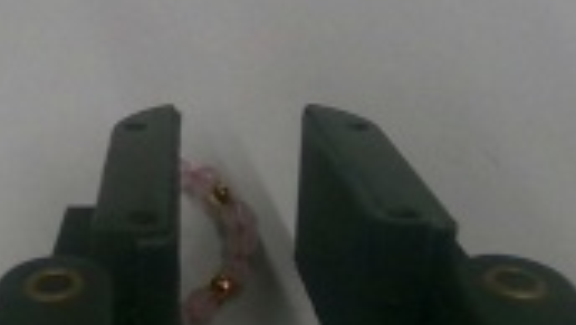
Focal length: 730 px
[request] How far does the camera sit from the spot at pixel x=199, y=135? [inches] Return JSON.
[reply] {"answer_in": 4.8}
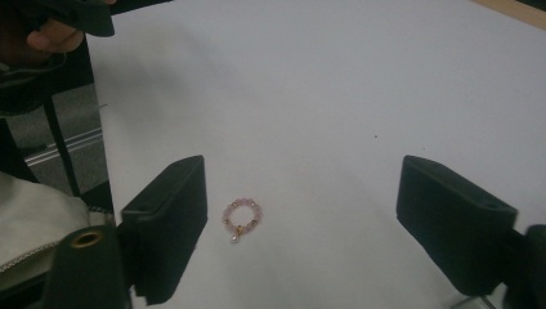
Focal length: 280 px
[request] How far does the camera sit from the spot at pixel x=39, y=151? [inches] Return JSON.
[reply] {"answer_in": 45.6}
